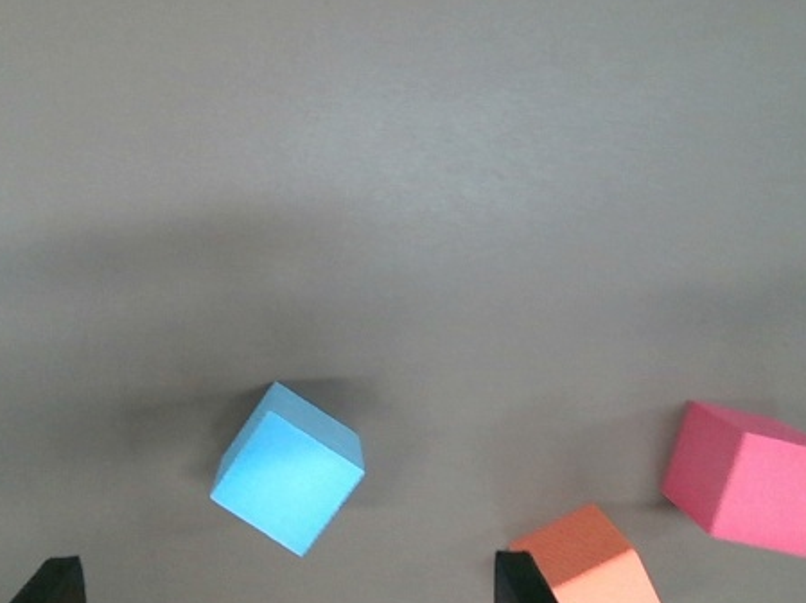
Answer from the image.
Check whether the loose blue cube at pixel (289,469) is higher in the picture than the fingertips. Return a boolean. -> true
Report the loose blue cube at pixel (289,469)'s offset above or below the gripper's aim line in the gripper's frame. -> down 4.4 cm
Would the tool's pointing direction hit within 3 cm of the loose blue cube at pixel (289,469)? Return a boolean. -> false
